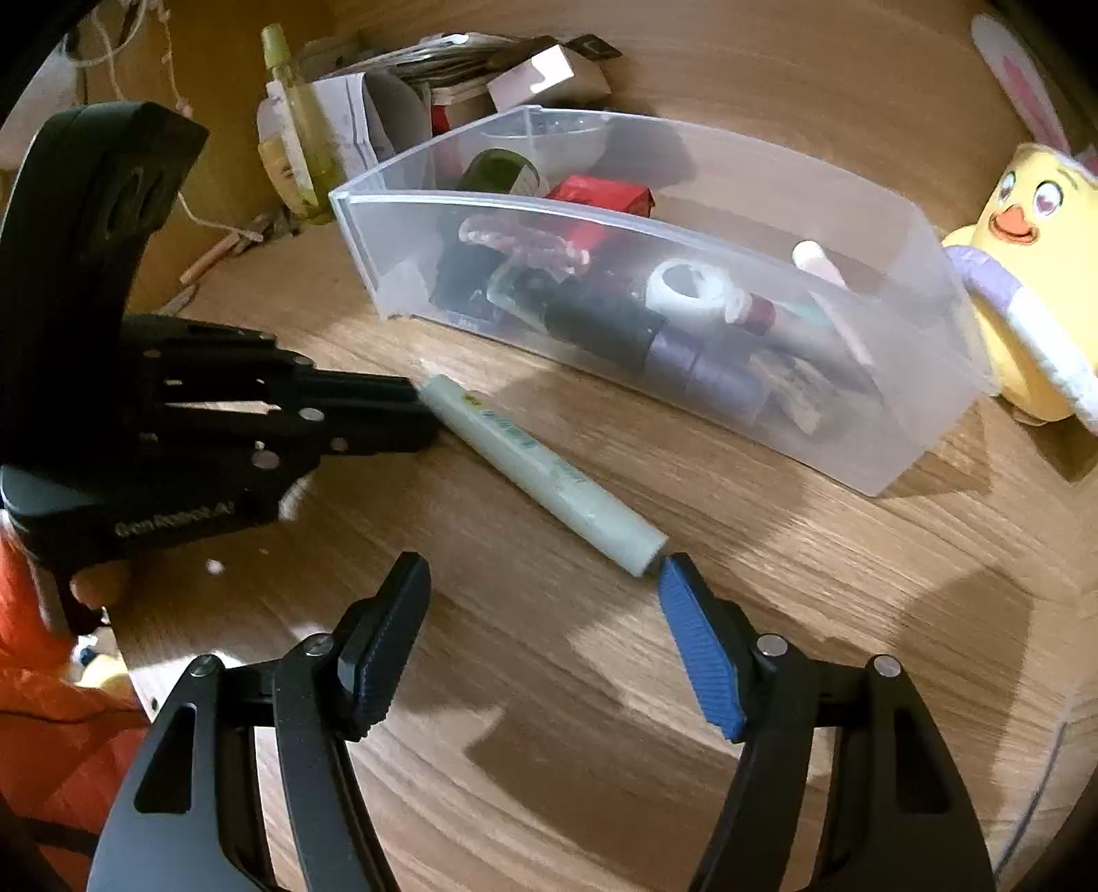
[request] Find the distance between the pale green tube near (543, 467) and the camera. (in millimeters) Leave out the unit.
[reply] 134
[request] Edge to edge, how wide is the pale green tube near (543, 467)? (in millimeters) Leave out the unit.
[reply] 16
[request] What's the camera depth reading for the yellow bottle near (302, 127)? (in millimeters) Leave out the unit.
[reply] 237
